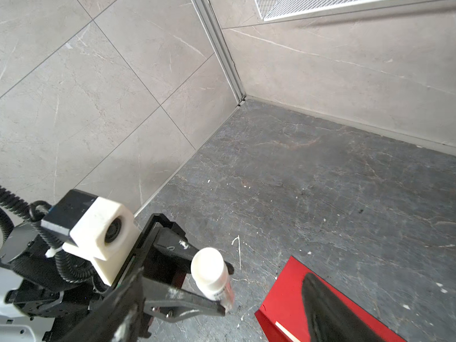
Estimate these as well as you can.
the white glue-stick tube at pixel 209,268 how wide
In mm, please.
22 millimetres

